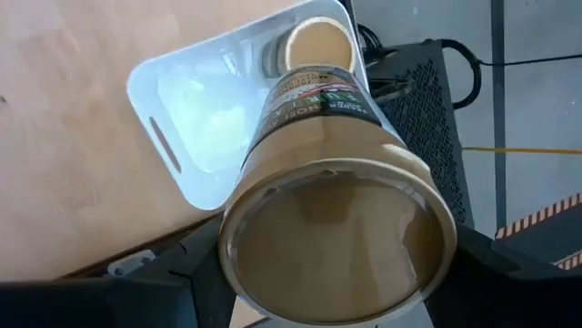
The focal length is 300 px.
The separation between the fingertips and the round tan-topped tub at column 332, row 214 measures 4 cm.
